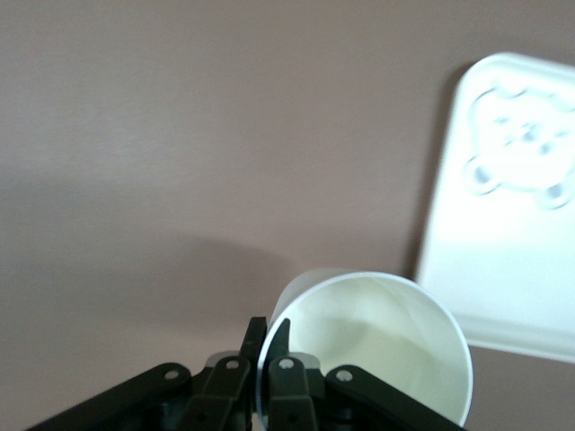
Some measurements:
[request] Distance of the tray at [503, 269] from the lens? Use inches. No need to be exact. Tell me briefly.
[reply] 11 in from the camera.
[request] Is the cup at [377, 341] nearer to the camera than the surface at [199, 54], or the other way round? Tell me briefly.
[reply] The cup at [377, 341], I think.
[request] Please estimate how far the tray at [503, 269] lies from the cup at [377, 341]. Use inches. No need to be exact. Tell me briefly.
[reply] About 6 in.
[request] Tell me how far into the scene the surface at [524, 417] sits, measured from the camera. Use inches. No need to be exact. Tell me briefly.
[reply] Close to 11 in.
[request] depth from camera for the surface at [91, 31]
Use inches. No need to be exact. Answer in a sentence.
[reply] I'd say 10 in.
[request] What's the range from the camera to the surface at [130, 222]? Use inches. No need to be exact. Tell me briefly.
[reply] Approximately 10 in.
